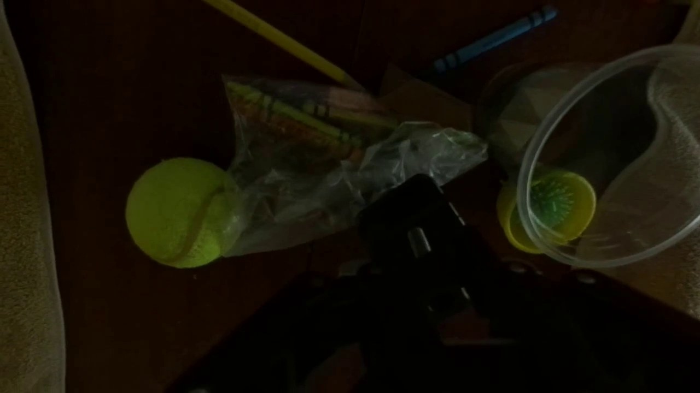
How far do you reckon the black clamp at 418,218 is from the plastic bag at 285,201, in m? 0.071 meters.
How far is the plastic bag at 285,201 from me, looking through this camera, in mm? 211 millimeters.
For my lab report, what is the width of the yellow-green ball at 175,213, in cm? 5.7 centimeters.
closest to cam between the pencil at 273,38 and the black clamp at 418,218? The black clamp.
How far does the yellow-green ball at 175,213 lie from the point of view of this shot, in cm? 20.9 centimeters.
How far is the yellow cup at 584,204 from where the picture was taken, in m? 0.258 meters.
